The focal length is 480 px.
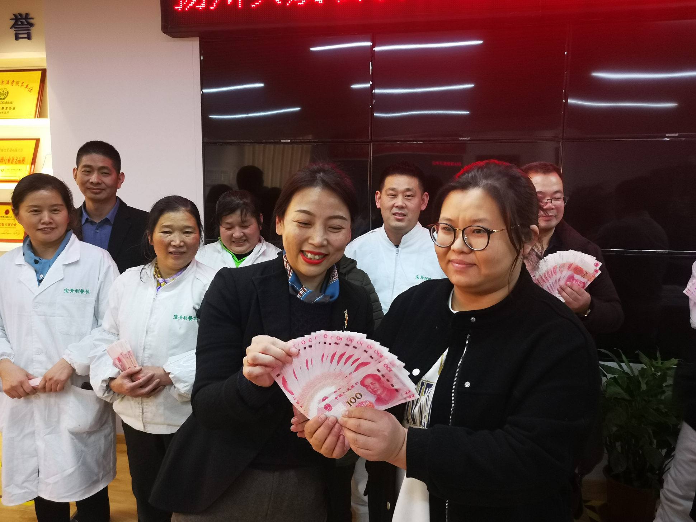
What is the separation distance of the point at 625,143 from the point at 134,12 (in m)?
3.38

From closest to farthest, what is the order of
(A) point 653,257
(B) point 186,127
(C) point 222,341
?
(C) point 222,341
(A) point 653,257
(B) point 186,127

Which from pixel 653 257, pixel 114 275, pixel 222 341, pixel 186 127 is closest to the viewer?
pixel 222 341

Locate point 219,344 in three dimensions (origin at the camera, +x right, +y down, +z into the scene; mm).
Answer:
(-343, 222, 1265)

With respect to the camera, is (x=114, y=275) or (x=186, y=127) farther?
(x=186, y=127)

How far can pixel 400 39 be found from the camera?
3.04 m

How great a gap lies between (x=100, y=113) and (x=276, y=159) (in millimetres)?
1383

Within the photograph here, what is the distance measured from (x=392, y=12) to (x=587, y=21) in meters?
1.15

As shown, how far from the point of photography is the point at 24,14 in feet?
13.0

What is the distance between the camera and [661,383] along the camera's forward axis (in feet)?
8.49

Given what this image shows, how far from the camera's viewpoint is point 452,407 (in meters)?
1.08

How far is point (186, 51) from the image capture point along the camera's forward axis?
3.33m

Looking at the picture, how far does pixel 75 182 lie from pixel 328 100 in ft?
6.64

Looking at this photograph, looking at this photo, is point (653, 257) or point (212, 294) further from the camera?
point (653, 257)

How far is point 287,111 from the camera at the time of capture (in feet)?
10.6

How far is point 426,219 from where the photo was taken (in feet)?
10.3

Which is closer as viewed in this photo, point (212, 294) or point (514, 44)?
point (212, 294)

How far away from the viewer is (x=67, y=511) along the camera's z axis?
2430mm

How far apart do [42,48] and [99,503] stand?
361 cm

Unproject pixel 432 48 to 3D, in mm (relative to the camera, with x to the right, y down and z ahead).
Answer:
(536, -1338, 3002)

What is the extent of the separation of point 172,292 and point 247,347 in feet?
3.68

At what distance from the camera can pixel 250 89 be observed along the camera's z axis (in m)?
3.25

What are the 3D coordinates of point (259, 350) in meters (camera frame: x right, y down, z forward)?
(-0.20, 0.21, 1.10)
